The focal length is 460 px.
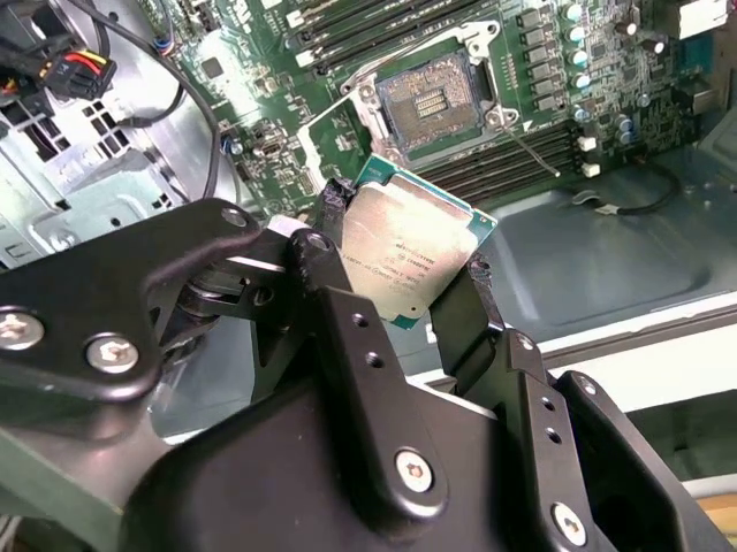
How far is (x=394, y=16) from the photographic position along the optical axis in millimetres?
266

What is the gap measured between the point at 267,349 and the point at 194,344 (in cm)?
26.5

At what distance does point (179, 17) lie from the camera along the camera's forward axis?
0.886 feet

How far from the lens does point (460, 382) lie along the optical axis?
129 mm

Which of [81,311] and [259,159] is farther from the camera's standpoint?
[259,159]

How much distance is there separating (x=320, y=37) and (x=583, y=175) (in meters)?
0.200

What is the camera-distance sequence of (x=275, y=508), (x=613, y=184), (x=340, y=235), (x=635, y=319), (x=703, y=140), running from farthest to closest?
(x=613, y=184)
(x=703, y=140)
(x=635, y=319)
(x=340, y=235)
(x=275, y=508)

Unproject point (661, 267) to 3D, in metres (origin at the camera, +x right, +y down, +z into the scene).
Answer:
(0.158, -0.003, 0.242)

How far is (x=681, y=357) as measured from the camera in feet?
0.713

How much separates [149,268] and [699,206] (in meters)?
0.296

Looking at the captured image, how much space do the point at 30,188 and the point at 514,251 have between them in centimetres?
28.9

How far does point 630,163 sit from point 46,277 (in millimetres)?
349

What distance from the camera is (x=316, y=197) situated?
1.110 ft

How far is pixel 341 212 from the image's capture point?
0.135 metres

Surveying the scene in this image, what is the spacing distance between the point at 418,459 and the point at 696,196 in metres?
0.284

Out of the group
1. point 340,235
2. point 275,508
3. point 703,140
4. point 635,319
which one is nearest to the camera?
point 275,508

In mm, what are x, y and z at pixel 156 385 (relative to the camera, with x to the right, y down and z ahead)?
(-30, 16, 64)

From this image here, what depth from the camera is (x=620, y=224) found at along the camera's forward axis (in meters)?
0.281

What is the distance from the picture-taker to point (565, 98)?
0.960ft

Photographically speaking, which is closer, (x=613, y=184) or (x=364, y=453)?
(x=364, y=453)

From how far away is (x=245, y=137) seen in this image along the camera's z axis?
31.3 cm

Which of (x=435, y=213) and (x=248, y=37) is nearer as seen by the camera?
(x=435, y=213)

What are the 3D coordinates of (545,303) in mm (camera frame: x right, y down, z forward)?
(99, 16, 254)
